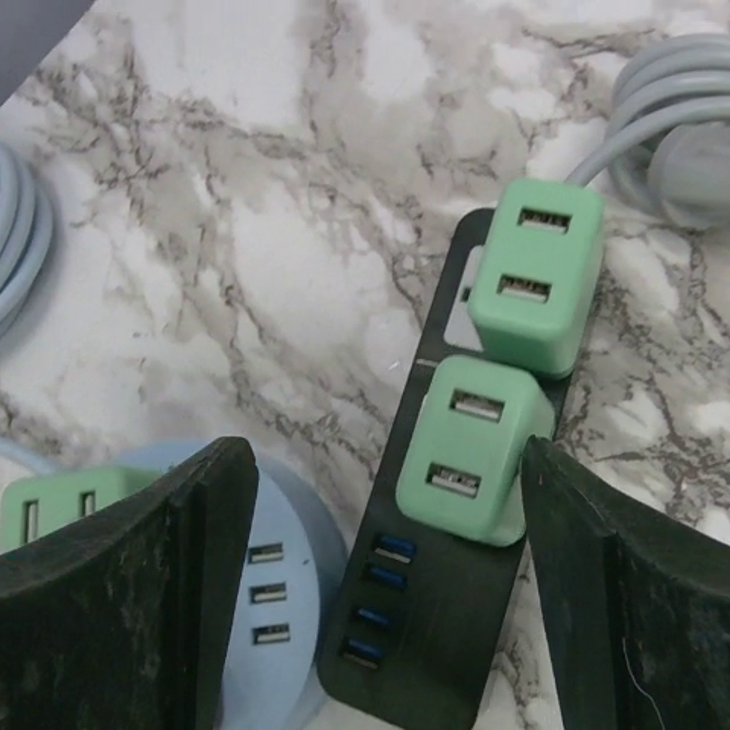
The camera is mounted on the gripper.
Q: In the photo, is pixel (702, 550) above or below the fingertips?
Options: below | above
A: below
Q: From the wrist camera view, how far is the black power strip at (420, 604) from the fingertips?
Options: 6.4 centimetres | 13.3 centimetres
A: 6.4 centimetres
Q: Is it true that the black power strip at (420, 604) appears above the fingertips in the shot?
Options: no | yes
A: no
